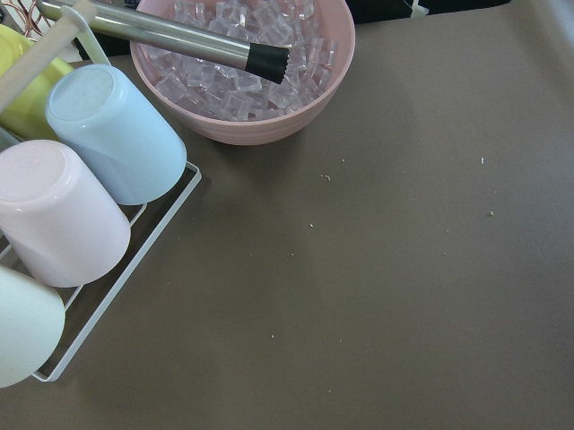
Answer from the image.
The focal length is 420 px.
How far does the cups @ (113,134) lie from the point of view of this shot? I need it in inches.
10.6 inches

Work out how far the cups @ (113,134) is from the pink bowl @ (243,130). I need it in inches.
4.3 inches

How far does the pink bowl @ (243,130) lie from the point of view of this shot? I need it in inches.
13.5 inches

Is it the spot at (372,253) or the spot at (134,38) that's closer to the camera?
the spot at (134,38)

